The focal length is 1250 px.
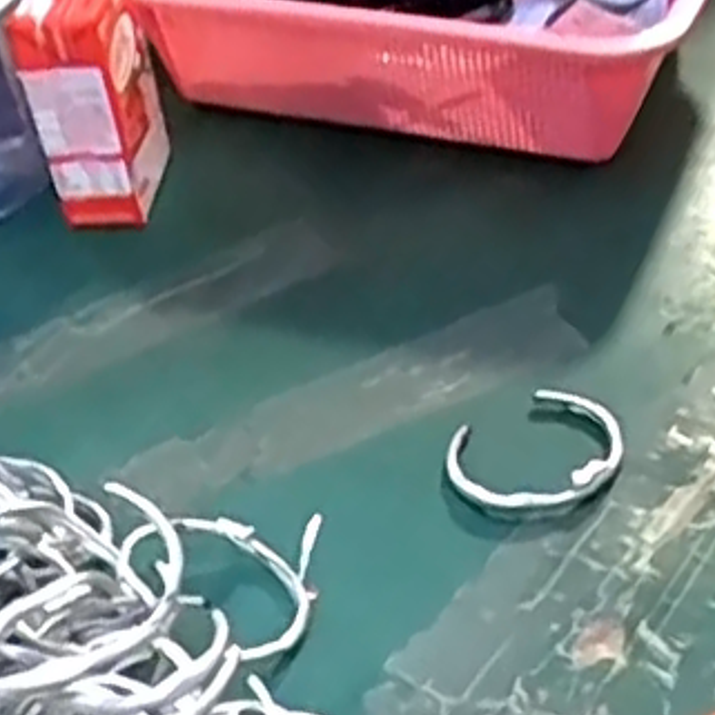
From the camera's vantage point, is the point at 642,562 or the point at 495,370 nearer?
the point at 642,562

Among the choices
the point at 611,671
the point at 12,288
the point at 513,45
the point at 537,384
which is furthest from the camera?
the point at 12,288

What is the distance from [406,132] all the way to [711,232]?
0.15 meters

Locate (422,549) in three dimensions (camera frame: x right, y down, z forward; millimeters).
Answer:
(23, 68, 439)

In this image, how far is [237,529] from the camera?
435mm

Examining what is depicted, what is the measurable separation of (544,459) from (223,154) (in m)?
0.27

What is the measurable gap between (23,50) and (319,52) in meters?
0.14

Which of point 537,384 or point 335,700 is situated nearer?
point 335,700

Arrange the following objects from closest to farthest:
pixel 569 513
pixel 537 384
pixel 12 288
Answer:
pixel 569 513 < pixel 537 384 < pixel 12 288

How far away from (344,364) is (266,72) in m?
0.17

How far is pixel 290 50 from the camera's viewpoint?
596mm

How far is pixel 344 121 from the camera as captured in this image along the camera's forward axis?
2.046 feet

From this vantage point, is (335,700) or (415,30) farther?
(415,30)

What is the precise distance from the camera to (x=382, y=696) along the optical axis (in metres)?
0.40

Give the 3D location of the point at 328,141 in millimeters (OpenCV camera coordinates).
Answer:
(-15, -108, 629)

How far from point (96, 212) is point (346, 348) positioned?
0.15 meters

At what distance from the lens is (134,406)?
50.8 cm

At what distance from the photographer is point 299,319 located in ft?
1.78

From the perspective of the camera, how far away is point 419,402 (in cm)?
49.8

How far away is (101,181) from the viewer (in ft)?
1.90

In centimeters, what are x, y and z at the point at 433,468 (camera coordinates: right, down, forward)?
(2.8, 4.2, 46.5)

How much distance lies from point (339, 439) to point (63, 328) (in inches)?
5.74

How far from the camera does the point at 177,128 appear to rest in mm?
647
